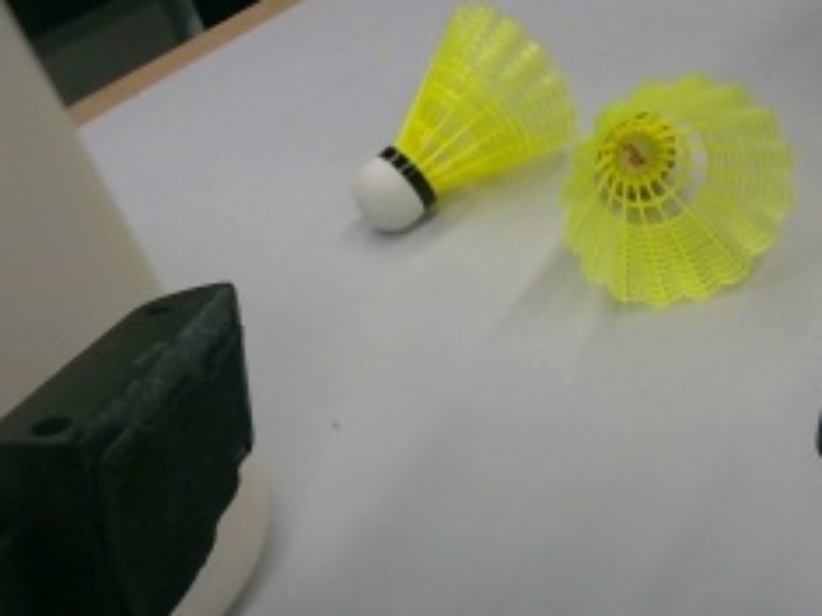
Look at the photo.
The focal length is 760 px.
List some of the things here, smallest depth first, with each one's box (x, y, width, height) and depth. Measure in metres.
- yellow shuttlecock: [563, 74, 231, 234], 0.226 m
- yellow shuttlecock: [353, 4, 224, 227], 0.273 m

